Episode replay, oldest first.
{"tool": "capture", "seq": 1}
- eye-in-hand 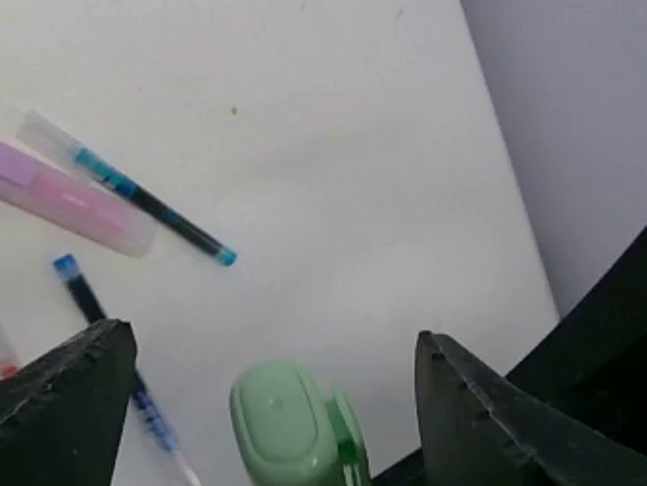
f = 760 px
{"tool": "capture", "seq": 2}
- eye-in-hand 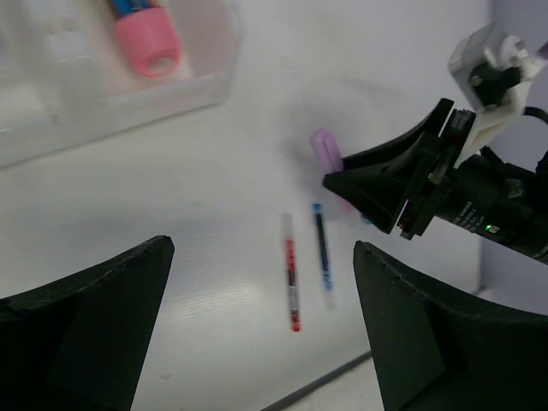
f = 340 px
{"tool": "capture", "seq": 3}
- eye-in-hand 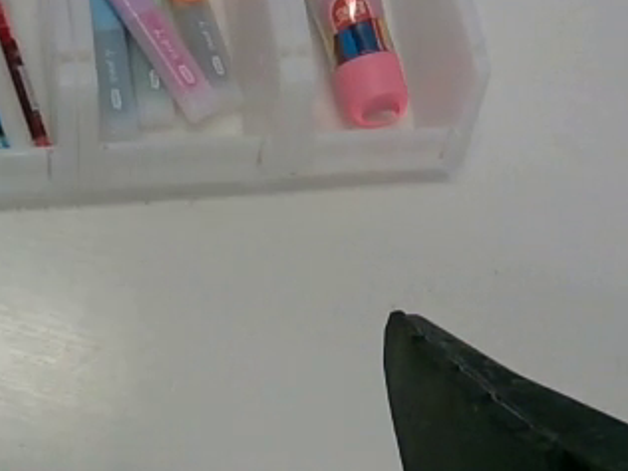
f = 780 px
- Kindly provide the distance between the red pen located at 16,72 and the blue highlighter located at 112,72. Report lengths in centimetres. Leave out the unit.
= 5.7
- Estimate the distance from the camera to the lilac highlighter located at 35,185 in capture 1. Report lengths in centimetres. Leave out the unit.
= 33.9
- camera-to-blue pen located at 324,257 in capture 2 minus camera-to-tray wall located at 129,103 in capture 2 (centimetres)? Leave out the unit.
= 19.3
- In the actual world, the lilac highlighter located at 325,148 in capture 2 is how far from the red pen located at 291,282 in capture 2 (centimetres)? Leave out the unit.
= 16.3
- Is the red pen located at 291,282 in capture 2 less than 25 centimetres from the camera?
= No.
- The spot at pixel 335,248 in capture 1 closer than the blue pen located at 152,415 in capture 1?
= No.
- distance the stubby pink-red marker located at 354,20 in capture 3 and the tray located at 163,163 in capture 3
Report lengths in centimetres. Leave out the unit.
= 15.6
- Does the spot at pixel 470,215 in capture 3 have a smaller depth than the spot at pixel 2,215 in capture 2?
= No.
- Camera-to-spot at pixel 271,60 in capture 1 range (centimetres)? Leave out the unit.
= 50.8
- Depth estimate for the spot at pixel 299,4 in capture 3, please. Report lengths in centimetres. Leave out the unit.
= 44.0
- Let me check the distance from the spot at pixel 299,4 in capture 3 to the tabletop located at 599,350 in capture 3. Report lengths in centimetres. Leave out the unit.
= 29.9
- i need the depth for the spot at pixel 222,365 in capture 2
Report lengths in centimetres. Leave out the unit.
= 34.1
